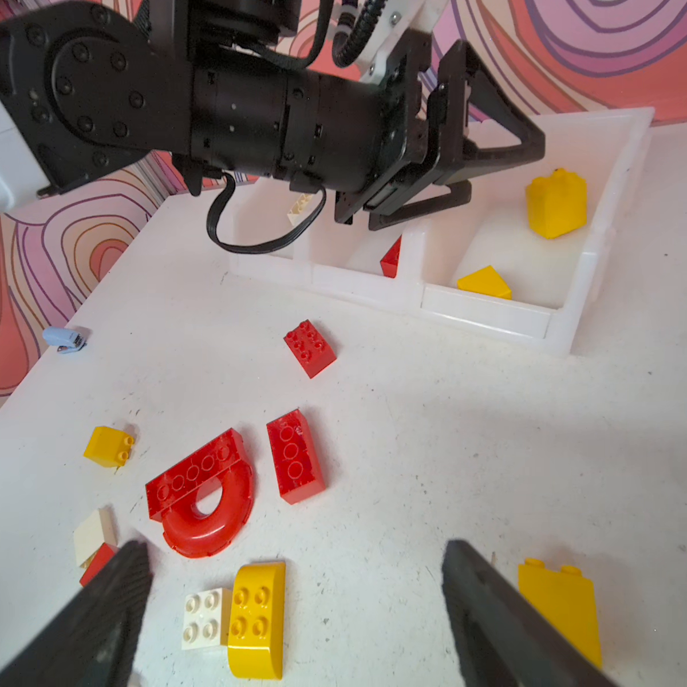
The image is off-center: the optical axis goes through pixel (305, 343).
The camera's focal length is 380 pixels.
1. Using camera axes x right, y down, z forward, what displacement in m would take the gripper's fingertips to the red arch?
(-0.079, 0.087, 0.254)
